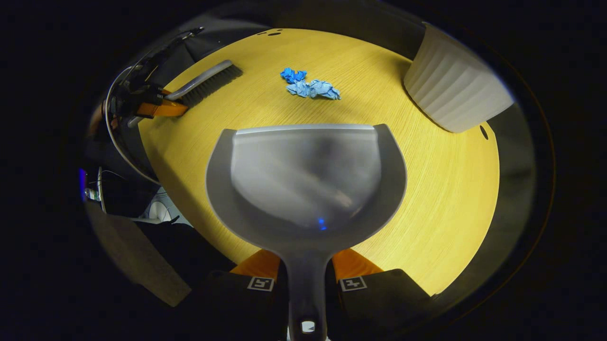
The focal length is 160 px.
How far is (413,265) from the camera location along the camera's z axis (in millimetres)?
166

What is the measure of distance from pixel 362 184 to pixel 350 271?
0.386ft

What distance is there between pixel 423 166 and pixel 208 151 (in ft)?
1.140

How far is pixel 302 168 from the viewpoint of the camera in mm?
182

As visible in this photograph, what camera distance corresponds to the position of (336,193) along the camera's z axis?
0.174 m

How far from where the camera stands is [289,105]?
0.703ft

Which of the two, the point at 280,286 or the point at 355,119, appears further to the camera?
the point at 355,119

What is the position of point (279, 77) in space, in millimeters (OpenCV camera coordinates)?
(-48, -206, 230)

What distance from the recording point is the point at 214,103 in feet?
0.723

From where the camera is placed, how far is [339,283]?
0.219 ft

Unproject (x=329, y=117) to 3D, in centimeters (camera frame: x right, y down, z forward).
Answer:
(3.8, -9.7, 21.1)

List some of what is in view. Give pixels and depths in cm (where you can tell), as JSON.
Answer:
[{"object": "crumpled blue trash", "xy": [310, 87], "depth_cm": 20.2}, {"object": "bin", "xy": [453, 93]}, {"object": "grey dustpan", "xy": [306, 175], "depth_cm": 18.0}]

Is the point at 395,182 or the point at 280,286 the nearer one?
the point at 280,286

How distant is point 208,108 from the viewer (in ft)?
0.712

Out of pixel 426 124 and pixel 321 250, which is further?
pixel 426 124

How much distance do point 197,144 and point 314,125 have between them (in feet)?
0.634

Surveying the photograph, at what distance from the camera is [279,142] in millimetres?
186

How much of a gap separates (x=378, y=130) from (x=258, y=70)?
27.6cm
